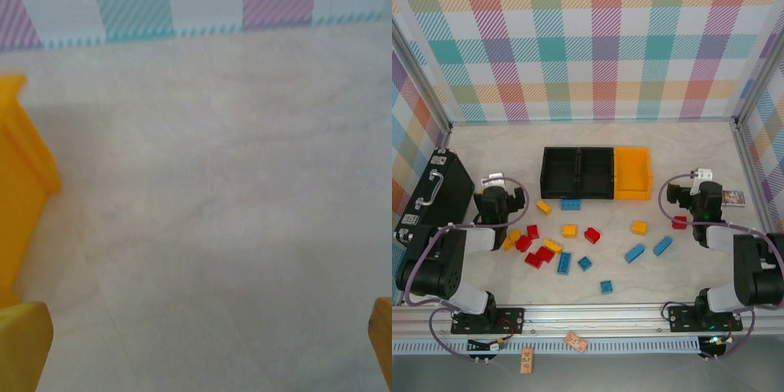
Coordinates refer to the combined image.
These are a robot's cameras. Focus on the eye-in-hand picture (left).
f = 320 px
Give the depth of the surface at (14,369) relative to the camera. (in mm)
~78 mm.
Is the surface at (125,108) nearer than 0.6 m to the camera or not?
Yes.
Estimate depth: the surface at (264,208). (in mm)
~218 mm.
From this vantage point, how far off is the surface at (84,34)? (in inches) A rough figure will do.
~16 in.
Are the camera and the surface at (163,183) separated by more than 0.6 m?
No.
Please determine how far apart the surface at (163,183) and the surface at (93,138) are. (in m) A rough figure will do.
~0.09 m.
